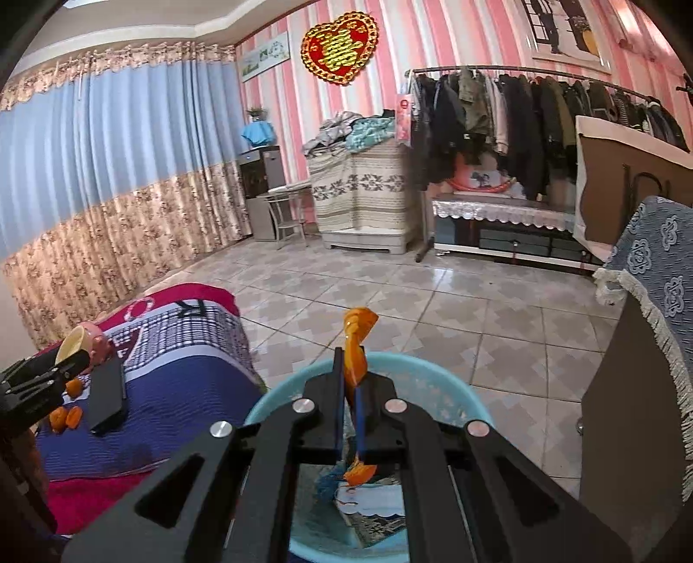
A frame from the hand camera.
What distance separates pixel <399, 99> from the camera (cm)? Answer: Its depth is about 139.2 centimetres.
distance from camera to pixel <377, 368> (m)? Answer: About 0.316 metres from the camera.
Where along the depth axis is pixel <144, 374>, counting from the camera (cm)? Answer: It's roughly 29.8 centimetres from the lens.
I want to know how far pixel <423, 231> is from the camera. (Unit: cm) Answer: The depth is 208.2 centimetres.
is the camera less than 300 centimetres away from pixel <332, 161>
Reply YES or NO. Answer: YES
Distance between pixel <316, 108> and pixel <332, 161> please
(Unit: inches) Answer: Roughly 34.3 inches.
